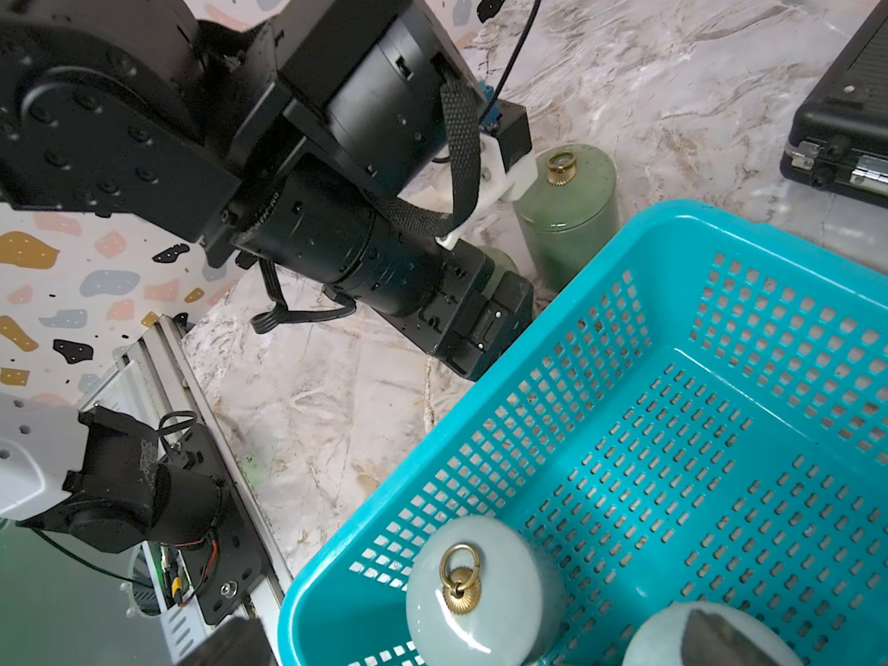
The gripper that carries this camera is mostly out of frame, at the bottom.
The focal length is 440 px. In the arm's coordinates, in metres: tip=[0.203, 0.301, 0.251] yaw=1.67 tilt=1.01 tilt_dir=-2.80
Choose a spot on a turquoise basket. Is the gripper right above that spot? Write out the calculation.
Turquoise basket: at (881, 321)
Going straight down, the gripper lands at: (607, 643)
Offset right in the image ≈ 0.159 m
Offset up in the image ≈ 0.130 m
Image right, in the arm's axes = (cos(yaw), sin(yaw)) = (cos(1.67), sin(1.67)) = (-0.099, 0.995)
Image up, in the arm's axes = (-sin(yaw), cos(yaw)) = (-0.995, -0.099)
Move = offset right * image right + offset up * image up = 0.159 * (-0.099, 0.995) + 0.130 * (-0.995, -0.099) = (-0.145, 0.145) m
Target = tip + move = (0.203, 0.301) + (-0.145, 0.145) = (0.058, 0.446) m
Length of the move = sqrt((-0.145)^2 + 0.145^2) = 0.205 m
Lined up (within 0.02 m)? 0.205 >= 0.02, so no
